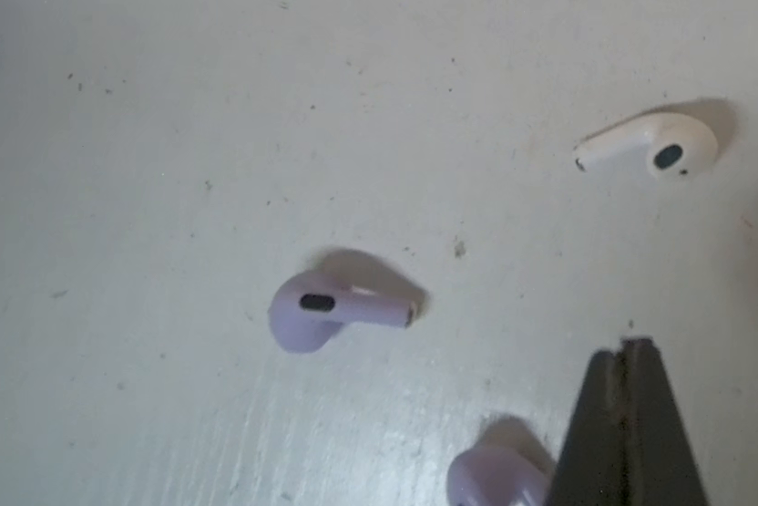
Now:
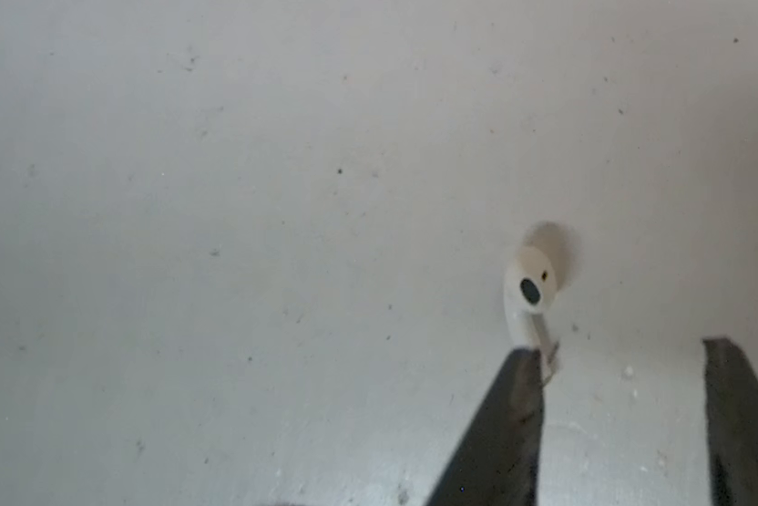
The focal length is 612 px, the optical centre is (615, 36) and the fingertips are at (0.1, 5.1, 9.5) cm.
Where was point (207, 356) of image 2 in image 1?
[273, 103]
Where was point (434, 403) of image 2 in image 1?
[495, 157]
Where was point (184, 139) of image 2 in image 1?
out of view
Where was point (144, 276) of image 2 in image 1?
[218, 27]
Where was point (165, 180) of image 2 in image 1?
out of view
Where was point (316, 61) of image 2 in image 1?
out of view
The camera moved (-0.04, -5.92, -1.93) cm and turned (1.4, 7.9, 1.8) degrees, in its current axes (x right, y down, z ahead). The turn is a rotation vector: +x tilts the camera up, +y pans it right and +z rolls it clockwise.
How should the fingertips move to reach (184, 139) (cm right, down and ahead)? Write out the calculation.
Same point in image 1: out of view, so can't triangulate
Depth by eye ≈ 18.6 cm
Right of the camera ≈ -13.1 cm
Down from the camera ≈ 2.9 cm
Offset = (right, down, depth) - fingertips = (-13.1, 2.9, 18.6) - (0.1, 5.1, 9.5) = (-13.2, -2.2, 9.1) cm
Between the fingers? no
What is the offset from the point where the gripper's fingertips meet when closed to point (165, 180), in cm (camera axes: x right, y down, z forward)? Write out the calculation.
Same point in image 1: out of view, so can't triangulate
Depth by eye ≈ 18.4 cm
Right of the camera ≈ -13.6 cm
Down from the camera ≈ 4.0 cm
Offset = (right, down, depth) - fingertips = (-13.6, 4.0, 18.4) - (0.1, 5.1, 9.5) = (-13.7, -1.1, 8.9) cm
Between the fingers? no
